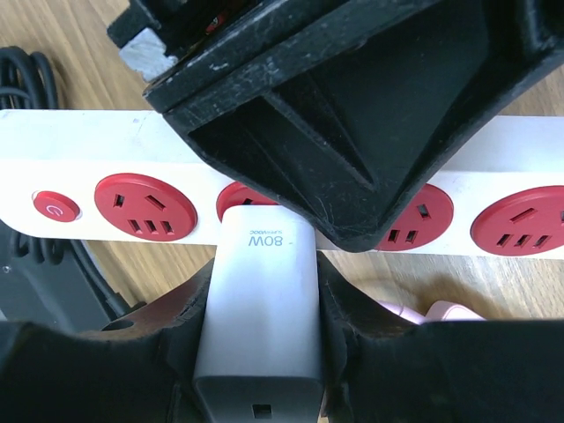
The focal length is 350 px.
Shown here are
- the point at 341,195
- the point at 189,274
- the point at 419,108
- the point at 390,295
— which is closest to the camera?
the point at 419,108

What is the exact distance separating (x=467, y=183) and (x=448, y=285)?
5.34 inches

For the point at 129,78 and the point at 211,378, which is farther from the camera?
the point at 129,78

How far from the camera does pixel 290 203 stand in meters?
0.097

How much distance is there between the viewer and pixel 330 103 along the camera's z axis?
0.070 meters

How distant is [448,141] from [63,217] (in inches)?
4.92

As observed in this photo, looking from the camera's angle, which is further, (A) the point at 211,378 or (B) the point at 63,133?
(B) the point at 63,133

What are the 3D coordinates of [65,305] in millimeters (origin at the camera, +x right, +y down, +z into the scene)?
(-203, 85, 321)

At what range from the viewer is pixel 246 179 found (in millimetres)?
84

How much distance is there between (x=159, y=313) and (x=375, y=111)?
6.7 cm

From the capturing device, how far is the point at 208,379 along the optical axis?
0.258ft

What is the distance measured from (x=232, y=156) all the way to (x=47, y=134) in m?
0.079

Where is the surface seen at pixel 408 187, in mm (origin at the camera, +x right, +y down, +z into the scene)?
(31, -7, 85)

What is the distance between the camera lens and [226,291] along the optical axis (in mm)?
92

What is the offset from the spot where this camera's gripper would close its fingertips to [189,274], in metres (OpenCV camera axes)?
(-0.070, 0.029, 0.128)

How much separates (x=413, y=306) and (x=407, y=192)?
0.166 m

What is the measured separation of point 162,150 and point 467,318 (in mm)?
188

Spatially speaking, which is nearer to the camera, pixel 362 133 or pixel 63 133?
pixel 362 133

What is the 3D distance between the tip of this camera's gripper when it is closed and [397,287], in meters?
0.116

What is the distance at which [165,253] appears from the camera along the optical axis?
0.910ft

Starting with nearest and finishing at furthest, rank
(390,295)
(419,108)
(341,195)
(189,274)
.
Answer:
(419,108), (341,195), (390,295), (189,274)

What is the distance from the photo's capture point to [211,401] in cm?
8.7

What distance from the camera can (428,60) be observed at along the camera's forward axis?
0.059 metres

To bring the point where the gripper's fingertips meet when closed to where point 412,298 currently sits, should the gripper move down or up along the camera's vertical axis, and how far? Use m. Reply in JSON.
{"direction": "down", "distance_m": 0.036}

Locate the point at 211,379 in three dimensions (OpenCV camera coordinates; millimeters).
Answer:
(-17, 38, 79)

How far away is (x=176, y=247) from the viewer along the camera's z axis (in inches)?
10.70

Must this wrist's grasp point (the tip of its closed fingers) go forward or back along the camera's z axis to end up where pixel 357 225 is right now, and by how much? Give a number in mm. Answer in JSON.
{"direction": "back", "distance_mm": 45}
